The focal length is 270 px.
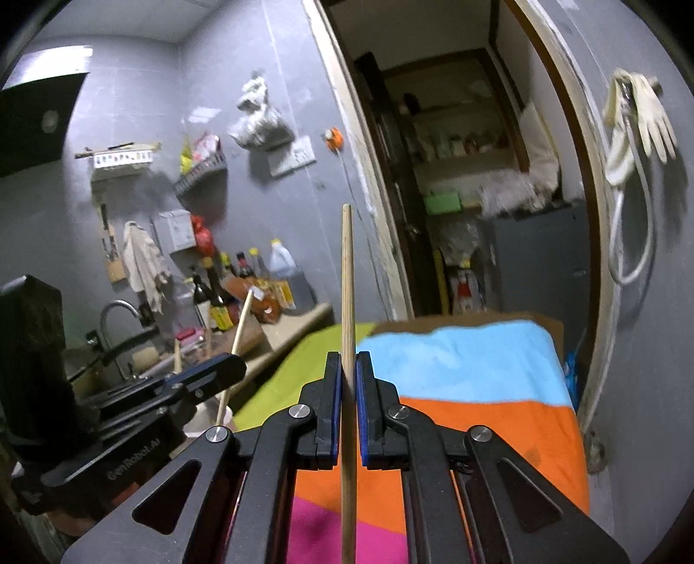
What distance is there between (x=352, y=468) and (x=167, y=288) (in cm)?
102.9

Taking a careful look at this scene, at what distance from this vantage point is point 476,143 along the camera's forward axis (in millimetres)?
1536

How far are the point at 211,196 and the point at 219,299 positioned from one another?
45.8 cm

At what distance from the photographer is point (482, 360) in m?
0.357

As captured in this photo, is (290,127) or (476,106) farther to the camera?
(476,106)

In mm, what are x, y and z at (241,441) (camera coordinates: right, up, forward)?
(-32, -47, 68)

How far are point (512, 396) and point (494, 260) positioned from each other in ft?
3.005

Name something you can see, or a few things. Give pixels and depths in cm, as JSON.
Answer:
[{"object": "sink faucet", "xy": [120, 303], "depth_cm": 53.7}]

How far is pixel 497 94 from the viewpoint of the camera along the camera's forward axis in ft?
4.109

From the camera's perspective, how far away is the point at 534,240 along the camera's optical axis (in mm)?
854

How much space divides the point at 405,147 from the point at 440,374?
1.408 m

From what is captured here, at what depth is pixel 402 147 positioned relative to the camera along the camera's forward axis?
4.451 feet

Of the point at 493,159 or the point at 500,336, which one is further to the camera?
the point at 493,159

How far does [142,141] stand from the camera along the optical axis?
733 millimetres

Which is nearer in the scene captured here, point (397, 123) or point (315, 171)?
point (315, 171)

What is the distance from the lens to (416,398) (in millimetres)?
340

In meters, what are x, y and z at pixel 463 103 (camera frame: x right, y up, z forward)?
(0.859, 1.345, 1.442)

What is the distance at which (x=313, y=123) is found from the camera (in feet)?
2.318
